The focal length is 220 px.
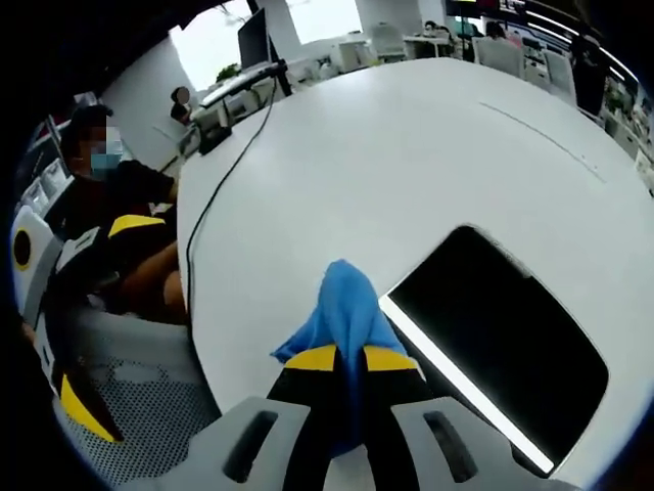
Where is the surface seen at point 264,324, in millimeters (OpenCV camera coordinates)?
(-57, 57, 152)

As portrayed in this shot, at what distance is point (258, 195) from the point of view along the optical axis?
23.9 centimetres

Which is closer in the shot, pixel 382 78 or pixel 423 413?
pixel 423 413

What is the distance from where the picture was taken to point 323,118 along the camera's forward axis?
1.068 ft

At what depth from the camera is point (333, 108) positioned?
0.342m

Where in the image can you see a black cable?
(223, 181)

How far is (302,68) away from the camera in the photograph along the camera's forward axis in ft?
10.679

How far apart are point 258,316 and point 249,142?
1.058 feet

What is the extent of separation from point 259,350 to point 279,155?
25.4cm

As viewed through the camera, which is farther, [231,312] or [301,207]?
[301,207]

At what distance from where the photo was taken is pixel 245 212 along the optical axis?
8.99 inches

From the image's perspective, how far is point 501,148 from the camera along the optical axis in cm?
19.8

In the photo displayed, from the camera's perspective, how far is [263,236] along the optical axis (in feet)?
0.657

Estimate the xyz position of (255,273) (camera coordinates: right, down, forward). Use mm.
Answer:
(-73, 20, 179)

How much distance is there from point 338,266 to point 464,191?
14.3cm

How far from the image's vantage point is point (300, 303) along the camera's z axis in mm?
155

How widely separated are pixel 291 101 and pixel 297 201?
15.90 inches

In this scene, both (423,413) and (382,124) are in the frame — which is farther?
(382,124)
